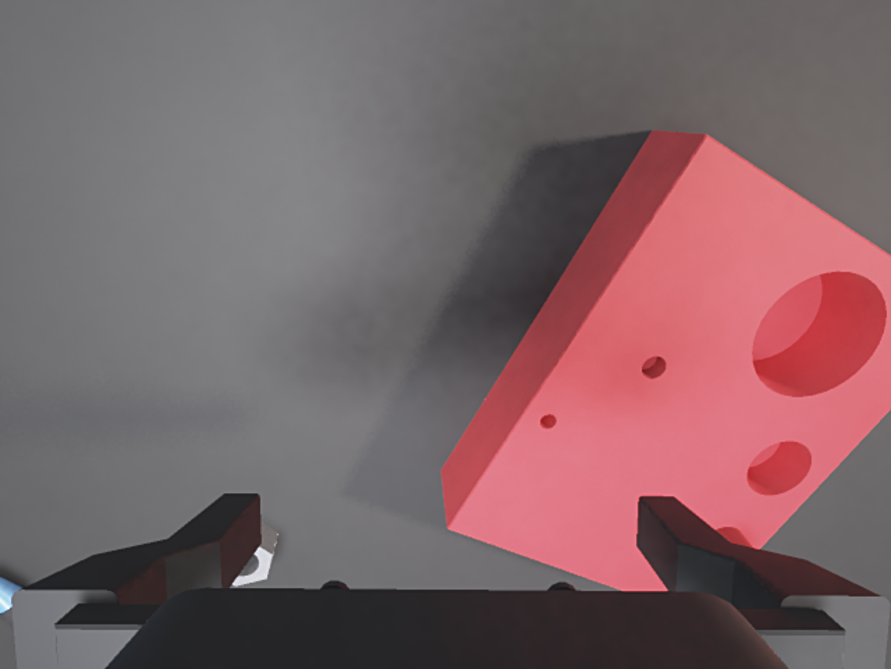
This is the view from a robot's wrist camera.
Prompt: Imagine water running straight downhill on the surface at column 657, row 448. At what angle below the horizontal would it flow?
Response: 0°

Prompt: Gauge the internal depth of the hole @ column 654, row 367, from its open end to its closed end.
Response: 8 mm

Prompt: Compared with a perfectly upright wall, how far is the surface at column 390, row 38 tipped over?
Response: 90°

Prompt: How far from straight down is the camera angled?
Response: 24°

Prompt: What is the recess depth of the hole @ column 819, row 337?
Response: 31 mm

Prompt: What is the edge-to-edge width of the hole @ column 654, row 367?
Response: 9 mm

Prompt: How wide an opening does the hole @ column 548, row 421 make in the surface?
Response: 6 mm

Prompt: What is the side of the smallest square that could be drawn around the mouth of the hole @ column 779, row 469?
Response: 26 mm

